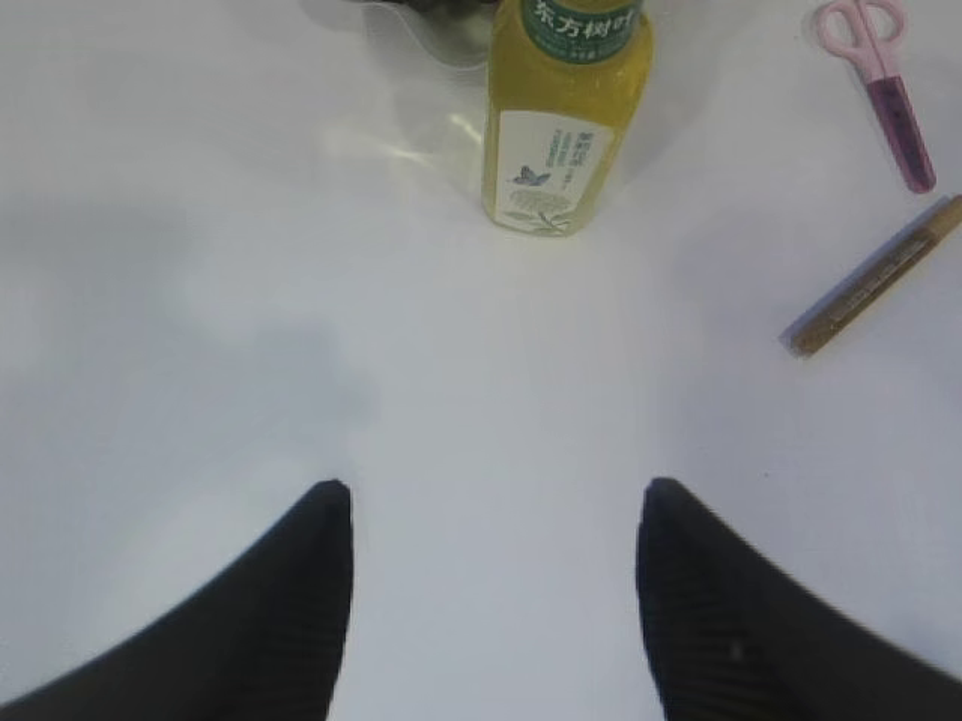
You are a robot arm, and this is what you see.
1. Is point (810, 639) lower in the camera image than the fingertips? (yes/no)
Yes
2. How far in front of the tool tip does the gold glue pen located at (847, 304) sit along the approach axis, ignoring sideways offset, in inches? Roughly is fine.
10
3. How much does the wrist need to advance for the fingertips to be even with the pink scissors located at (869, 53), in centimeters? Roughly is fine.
34
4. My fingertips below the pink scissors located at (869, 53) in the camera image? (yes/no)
Yes
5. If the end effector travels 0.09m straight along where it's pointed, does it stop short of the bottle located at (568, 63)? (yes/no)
Yes
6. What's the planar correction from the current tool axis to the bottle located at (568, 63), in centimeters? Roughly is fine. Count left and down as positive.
[-3, -7]
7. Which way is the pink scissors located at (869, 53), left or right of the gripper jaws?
right
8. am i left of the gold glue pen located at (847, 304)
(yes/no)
Yes
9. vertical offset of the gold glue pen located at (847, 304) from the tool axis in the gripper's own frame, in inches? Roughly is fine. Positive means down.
2
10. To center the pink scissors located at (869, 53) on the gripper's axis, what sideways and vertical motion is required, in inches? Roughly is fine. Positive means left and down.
[-8, -3]
